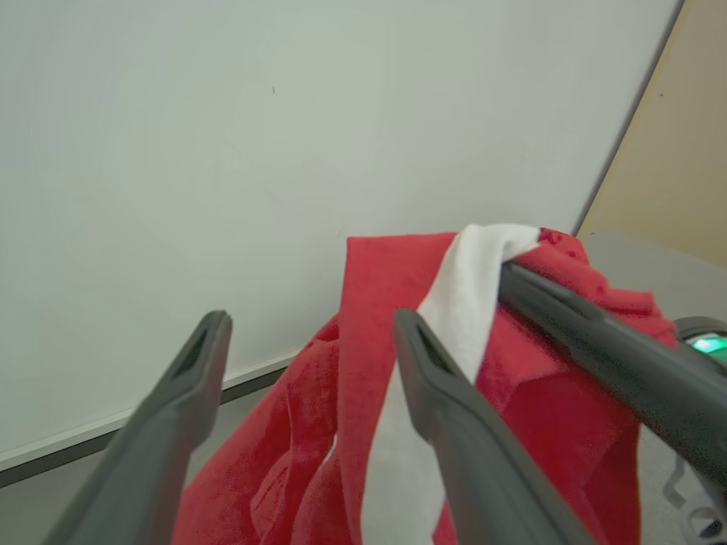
From the lens, point column 700, row 399 is about 11.1 centimetres away.
The camera is separated from point column 262, row 180 by 65.3 centimetres.
Point column 101, row 372 appears at a camera distance of 58.7 centimetres.
